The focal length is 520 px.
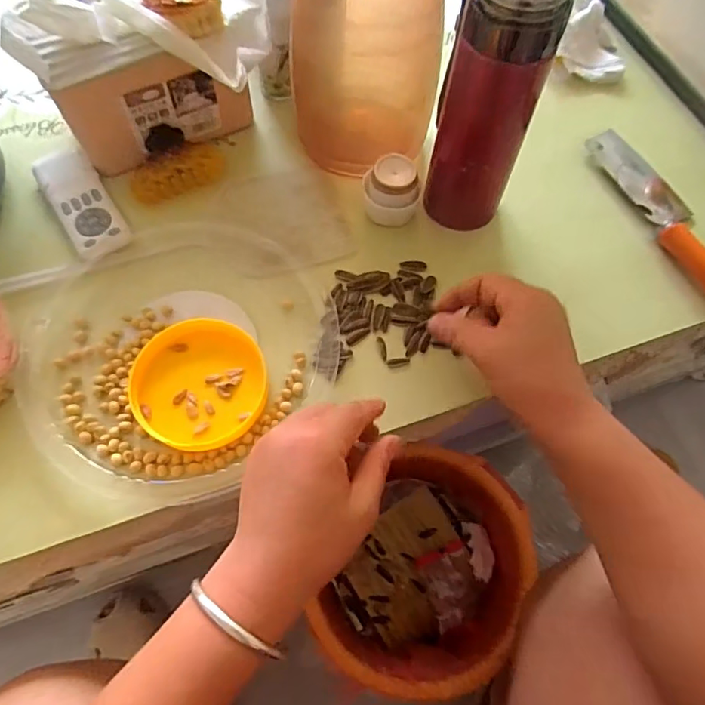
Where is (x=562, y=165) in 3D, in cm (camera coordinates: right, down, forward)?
(20.3, -18.0, 50.0)

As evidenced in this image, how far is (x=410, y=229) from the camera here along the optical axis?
473mm

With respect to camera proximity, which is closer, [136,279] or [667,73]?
[136,279]

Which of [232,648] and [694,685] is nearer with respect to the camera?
[232,648]

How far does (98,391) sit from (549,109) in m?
0.494

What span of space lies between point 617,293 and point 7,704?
0.545 meters

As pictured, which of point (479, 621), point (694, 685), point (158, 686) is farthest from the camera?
point (479, 621)

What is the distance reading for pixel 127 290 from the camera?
0.435 m

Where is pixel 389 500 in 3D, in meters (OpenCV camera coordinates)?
(0.046, 0.184, 0.642)

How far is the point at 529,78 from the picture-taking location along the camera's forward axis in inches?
13.54

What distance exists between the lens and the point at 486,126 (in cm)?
37.7

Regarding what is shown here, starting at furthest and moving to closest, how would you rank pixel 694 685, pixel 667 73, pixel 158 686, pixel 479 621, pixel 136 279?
pixel 479 621
pixel 667 73
pixel 136 279
pixel 694 685
pixel 158 686

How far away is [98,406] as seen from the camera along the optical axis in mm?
390

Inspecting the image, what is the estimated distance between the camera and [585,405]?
308mm

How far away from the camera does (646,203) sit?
48.1 cm

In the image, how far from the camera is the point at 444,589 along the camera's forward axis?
597 mm

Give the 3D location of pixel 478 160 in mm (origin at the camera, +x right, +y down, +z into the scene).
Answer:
(97, -148, 398)

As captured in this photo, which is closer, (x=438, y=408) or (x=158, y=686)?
(x=158, y=686)

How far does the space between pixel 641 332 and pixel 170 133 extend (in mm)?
448

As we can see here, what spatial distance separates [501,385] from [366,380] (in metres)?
0.112

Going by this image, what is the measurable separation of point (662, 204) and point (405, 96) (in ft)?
0.856

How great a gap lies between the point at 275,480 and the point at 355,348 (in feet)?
0.546

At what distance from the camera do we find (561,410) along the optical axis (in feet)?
1.025
